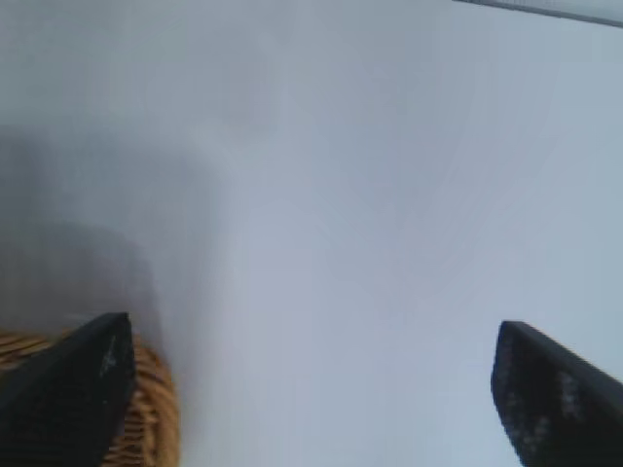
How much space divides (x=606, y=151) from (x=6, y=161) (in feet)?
1.179

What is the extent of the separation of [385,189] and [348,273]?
0.056 meters

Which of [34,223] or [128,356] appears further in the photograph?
[34,223]

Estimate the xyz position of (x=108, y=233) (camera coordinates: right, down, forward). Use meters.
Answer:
(-0.124, 0.004, 0.296)

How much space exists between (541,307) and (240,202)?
19.3 cm

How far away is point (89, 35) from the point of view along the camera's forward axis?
290 millimetres

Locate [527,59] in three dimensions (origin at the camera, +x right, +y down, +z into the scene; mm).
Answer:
(130, -103, 310)

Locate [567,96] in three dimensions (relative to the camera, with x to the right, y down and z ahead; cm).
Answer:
(15.4, -8.0, 30.9)

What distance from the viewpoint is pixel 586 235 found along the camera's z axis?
1.002ft

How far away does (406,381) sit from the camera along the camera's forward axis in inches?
11.92

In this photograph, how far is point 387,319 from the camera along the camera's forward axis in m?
0.301

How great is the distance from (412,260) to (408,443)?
112mm

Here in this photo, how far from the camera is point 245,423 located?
30.2 cm

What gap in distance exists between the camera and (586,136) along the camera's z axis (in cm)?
30.8

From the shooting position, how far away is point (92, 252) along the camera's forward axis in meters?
0.296

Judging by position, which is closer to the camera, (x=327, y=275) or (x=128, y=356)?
(x=128, y=356)

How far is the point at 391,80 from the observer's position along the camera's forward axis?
0.983 feet

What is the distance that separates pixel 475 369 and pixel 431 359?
0.027 m

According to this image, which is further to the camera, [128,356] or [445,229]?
[445,229]

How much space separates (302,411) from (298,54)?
21.4cm

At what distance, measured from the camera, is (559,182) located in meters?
0.305
